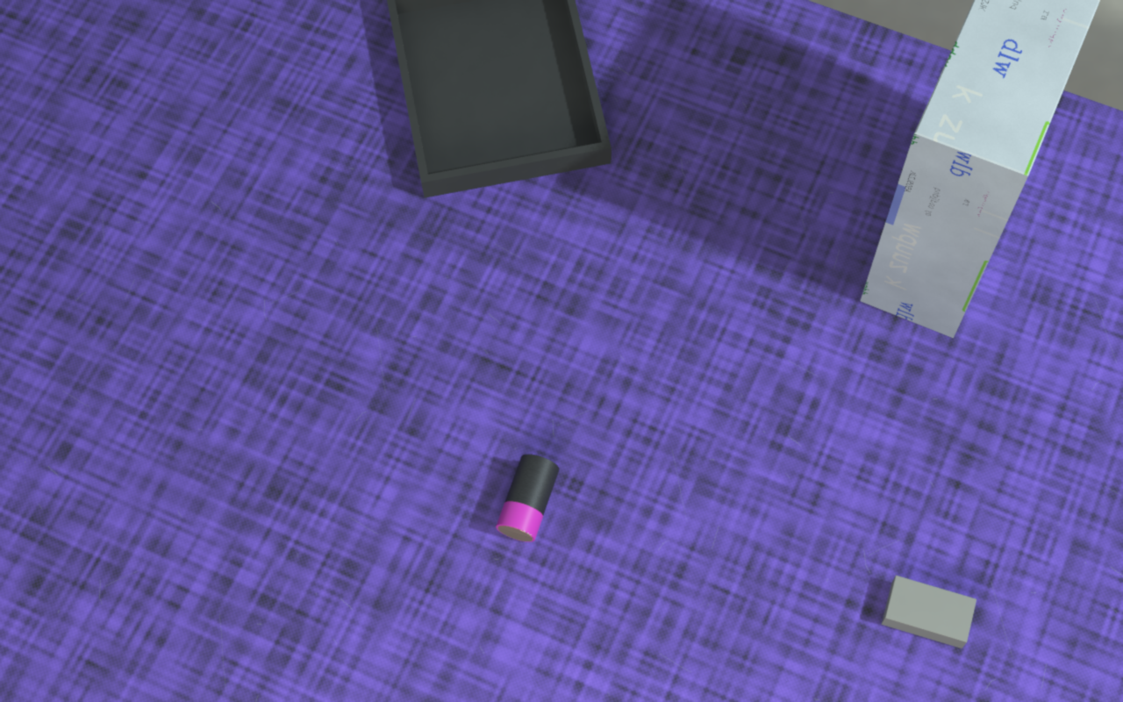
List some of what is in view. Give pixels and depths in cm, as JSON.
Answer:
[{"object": "block", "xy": [929, 612], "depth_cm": 101.0}, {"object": "box", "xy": [973, 155], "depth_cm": 91.2}]

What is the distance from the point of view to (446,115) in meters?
1.179

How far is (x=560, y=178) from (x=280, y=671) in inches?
15.30

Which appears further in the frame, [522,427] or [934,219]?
[522,427]

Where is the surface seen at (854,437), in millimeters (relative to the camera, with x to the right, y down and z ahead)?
(190, 56, 1075)

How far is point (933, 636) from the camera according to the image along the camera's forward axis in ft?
3.323

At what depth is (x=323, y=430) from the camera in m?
1.086

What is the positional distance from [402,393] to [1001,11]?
447 mm

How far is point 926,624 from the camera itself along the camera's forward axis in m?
1.007

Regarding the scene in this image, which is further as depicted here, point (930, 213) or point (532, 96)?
point (532, 96)

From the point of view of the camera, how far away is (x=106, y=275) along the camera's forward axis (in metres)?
1.137

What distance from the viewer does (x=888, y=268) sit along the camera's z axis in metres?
1.059

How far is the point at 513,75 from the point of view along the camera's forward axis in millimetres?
1192

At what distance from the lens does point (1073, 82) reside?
135.1cm

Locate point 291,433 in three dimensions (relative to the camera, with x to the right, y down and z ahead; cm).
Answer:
(-17.7, 5.5, 108.6)

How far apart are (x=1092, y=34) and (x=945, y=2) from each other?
0.119m

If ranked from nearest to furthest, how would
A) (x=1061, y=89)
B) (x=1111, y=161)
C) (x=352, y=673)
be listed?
(x=1061, y=89)
(x=352, y=673)
(x=1111, y=161)

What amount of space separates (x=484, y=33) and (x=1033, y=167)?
40.3 centimetres
